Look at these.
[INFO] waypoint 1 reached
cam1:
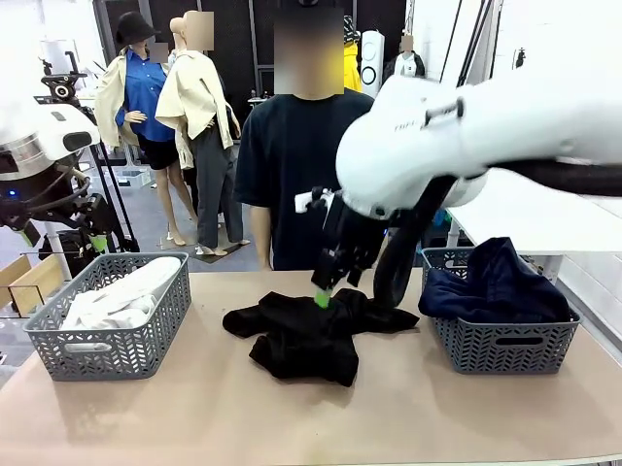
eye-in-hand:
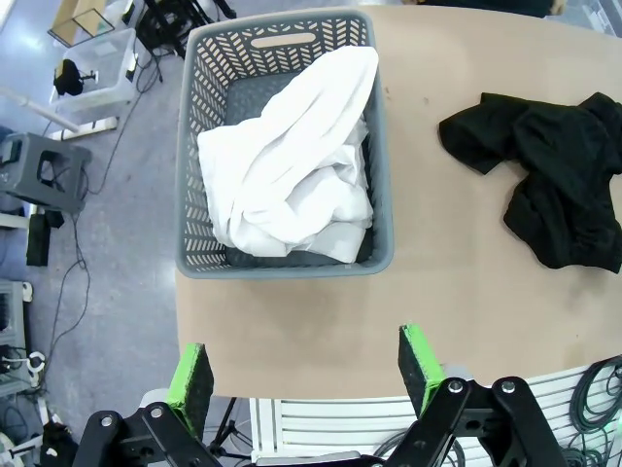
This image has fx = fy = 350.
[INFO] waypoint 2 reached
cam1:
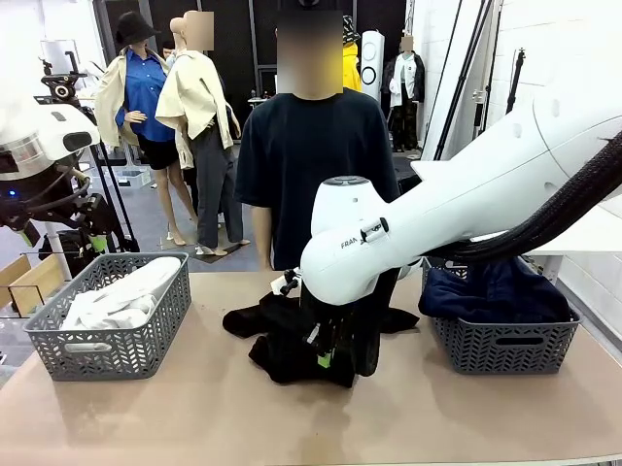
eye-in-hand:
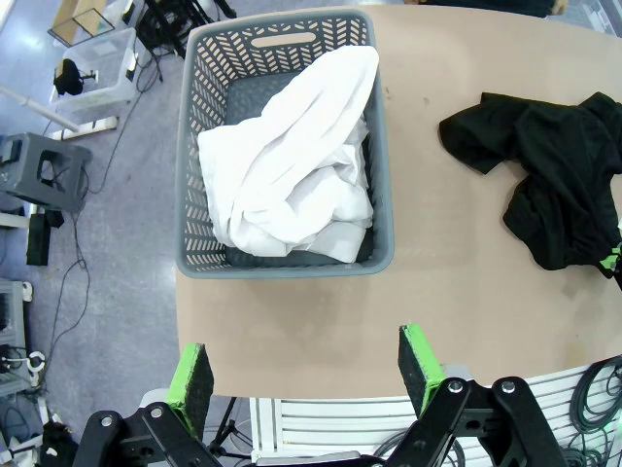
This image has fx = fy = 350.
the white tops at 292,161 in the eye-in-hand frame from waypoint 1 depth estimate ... 35.2 cm
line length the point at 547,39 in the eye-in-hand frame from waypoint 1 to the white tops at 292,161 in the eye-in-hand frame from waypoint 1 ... 51.8 cm
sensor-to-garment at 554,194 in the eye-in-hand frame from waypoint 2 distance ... 38.2 cm
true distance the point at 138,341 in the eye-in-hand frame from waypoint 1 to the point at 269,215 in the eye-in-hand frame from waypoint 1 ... 137.2 cm
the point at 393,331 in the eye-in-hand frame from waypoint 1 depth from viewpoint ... 44.4 cm
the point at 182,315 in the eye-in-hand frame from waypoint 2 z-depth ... 48.0 cm
